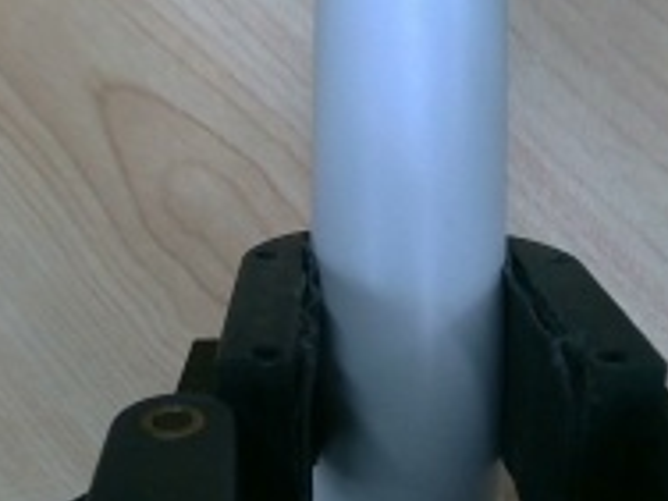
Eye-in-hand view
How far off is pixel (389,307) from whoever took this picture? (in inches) around 3.6 inches
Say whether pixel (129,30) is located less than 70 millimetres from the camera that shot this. no
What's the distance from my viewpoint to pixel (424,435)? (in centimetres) around 9.0 centimetres
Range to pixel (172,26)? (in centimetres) around 14.0 centimetres
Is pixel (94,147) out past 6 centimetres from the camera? yes
